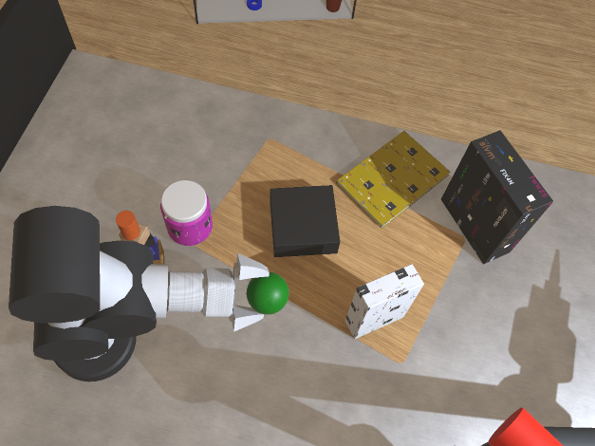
Between the ball seen at 268,293 and the box seen at 304,221, the greater distance from the camera belongs to the box.
The 3D distance between the cylinder seen at 127,225 and the spot at pixel 299,208 comes to 32.2 cm.
Straight-line distance, the box seen at 304,221 to the ball seen at 268,293: 22.0 cm.
In camera coordinates, the spot at pixel 486,112 has a depth of 249.7 cm.
Taking depth into account, the spot at pixel 459,436 and the spot at pixel 513,229 are 34.9 cm apart.
